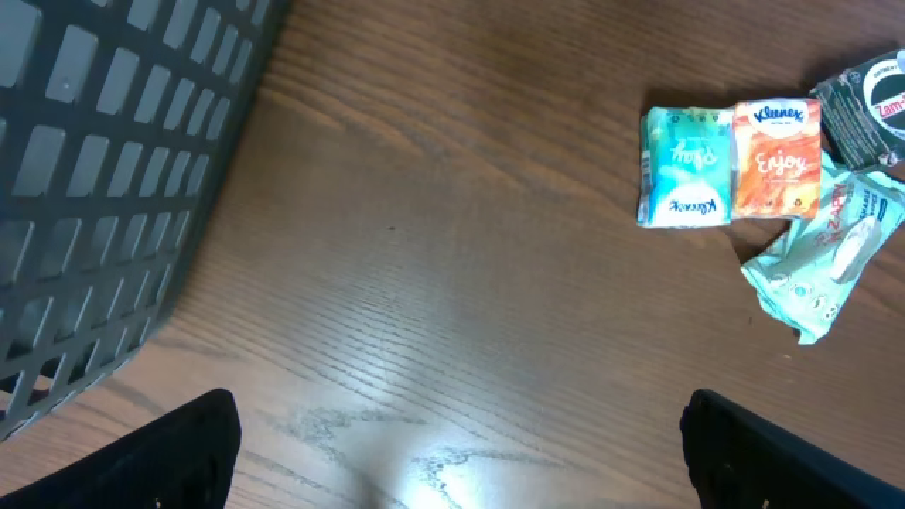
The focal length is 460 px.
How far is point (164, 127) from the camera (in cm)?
22.2
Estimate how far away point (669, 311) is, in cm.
32.4
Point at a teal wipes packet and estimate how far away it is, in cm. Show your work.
Pixel: (686, 133)
Edges: (684, 227), (686, 110)
Size in pixels = sqrt((686 - 684)**2 + (227 - 110)**2) = 117 px
Physical size ~ 7.3 cm
Depth = focal length * physical size / size in pixels = 460 * 7.3 / 117 = 28.7 cm
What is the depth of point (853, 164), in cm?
28.4
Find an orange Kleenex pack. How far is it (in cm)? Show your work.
Pixel: (774, 122)
Edges: (777, 99), (777, 217)
Size in pixels = 217 - 99 = 118 px
Physical size ~ 7.3 cm
Depth = focal length * physical size / size in pixels = 460 * 7.3 / 118 = 28.5 cm
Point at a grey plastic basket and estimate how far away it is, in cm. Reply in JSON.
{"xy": [130, 72], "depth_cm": 18.3}
